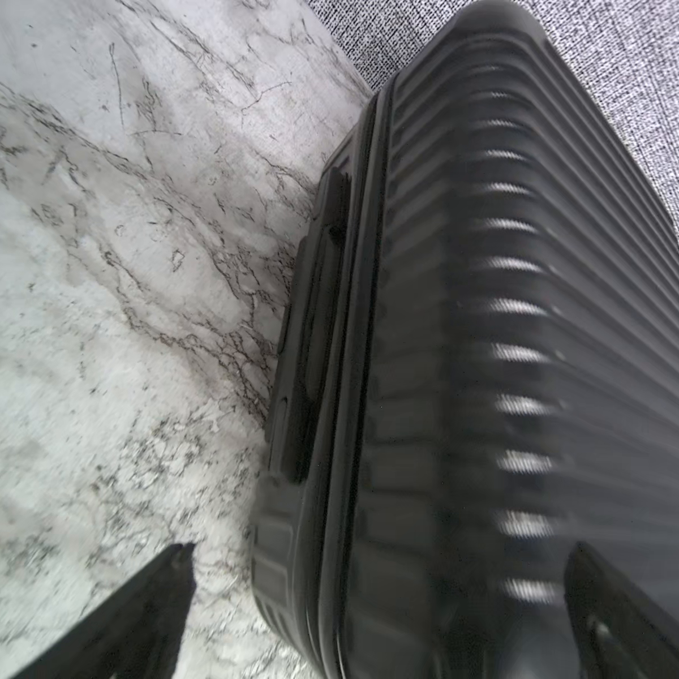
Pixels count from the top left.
camera depth of the case seen at <492, 353>:
13.1 cm.
gripper centering move for the case seen at <492, 353>:
4.2 cm to the right, 2.7 cm up.
